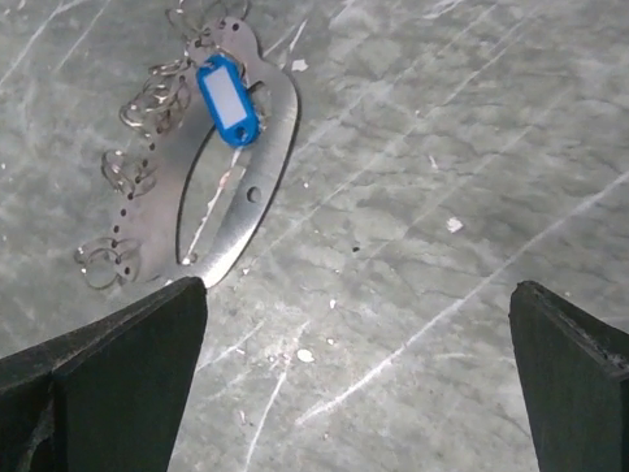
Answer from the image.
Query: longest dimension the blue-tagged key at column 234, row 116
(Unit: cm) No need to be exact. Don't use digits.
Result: five centimetres
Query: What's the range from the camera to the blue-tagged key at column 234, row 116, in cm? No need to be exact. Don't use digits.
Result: twenty-eight centimetres
